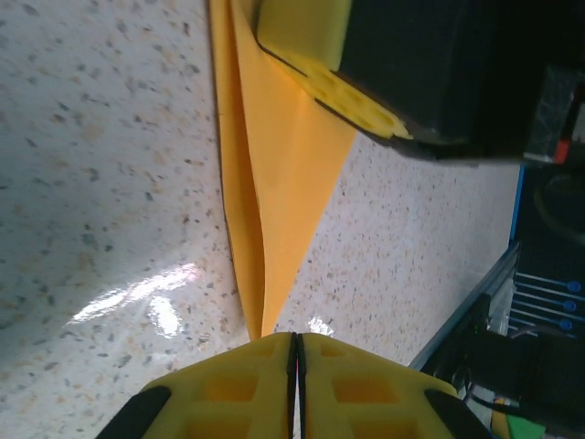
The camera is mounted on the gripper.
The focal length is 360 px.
lens-to-point at [312, 108] distance (m):
0.156
measured distance the point at [297, 300] to the point at [5, 180] (m):
0.125
range to the point at [232, 171] (m):
0.130
the point at [5, 180] depth from viewpoint (m):
0.083
